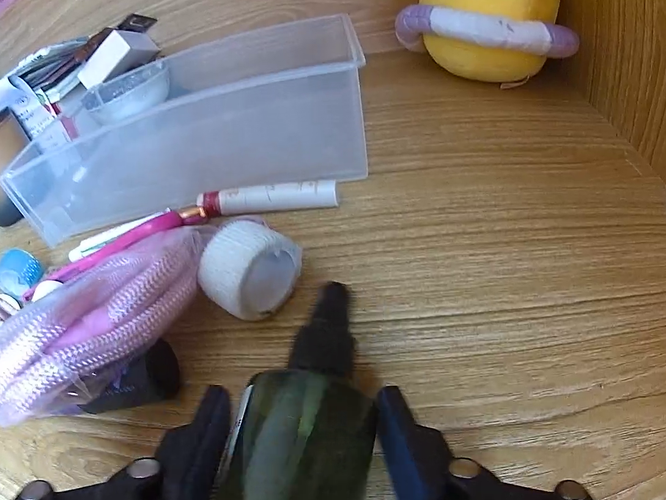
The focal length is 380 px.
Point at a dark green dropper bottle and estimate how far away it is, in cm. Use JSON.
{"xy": [299, 459], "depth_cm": 8.6}
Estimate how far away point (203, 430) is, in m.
0.091
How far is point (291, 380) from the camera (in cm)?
9.8
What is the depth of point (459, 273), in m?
0.155
